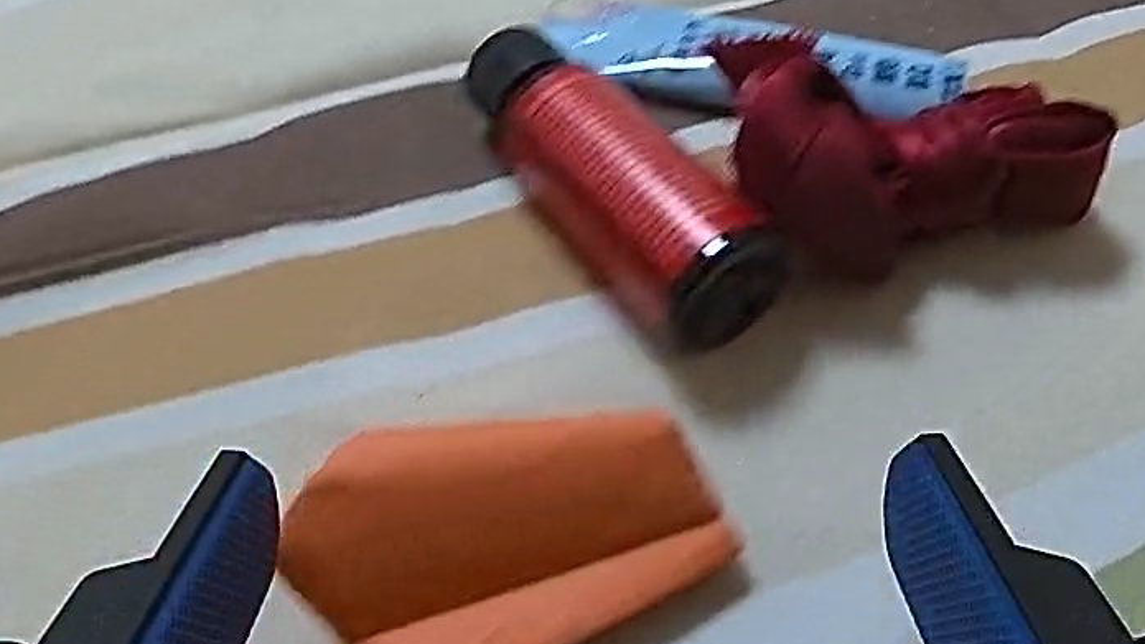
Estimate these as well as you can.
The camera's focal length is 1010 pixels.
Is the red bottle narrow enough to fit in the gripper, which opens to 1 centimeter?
no
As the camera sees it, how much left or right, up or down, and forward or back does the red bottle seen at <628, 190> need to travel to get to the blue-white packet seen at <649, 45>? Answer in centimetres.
0.7 right, 3.0 up, 4.6 forward
